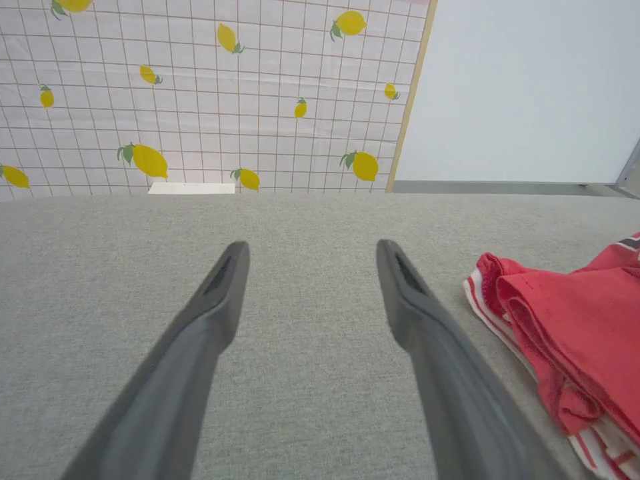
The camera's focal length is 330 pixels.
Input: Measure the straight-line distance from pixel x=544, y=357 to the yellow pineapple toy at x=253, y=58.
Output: I don't see the yellow pineapple toy anywhere in the frame.
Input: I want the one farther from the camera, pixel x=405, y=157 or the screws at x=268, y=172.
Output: I can't tell, because I don't see any screws.
Input: For this image, determine the depth of the lemon-print panel at x=139, y=100.
Output: It's about 678 millimeters away.
Input: Can you estimate how far pixel x=27, y=413 is from pixel x=275, y=333?
Output: Around 137 millimeters, point to point.
Input: How far back from the lens is pixel x=385, y=416?
Output: Maybe 180 millimeters.
